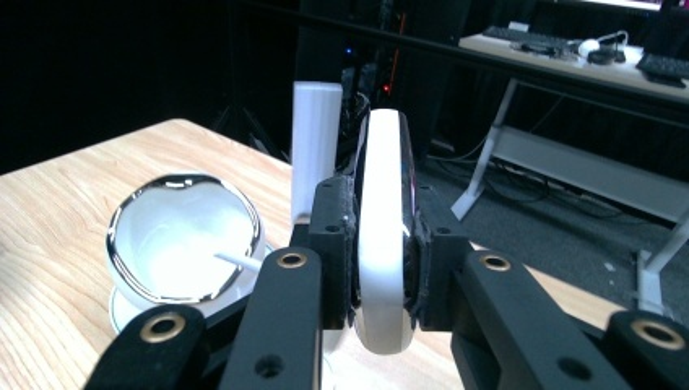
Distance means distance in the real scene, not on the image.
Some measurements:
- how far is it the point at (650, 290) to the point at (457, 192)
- around 80.3 centimeters
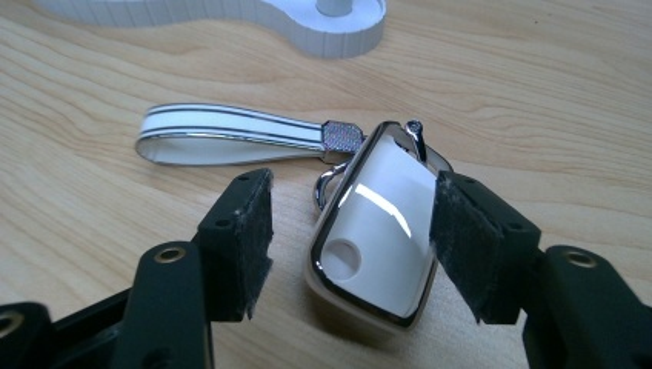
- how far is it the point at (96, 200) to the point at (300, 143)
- around 8.2 centimeters
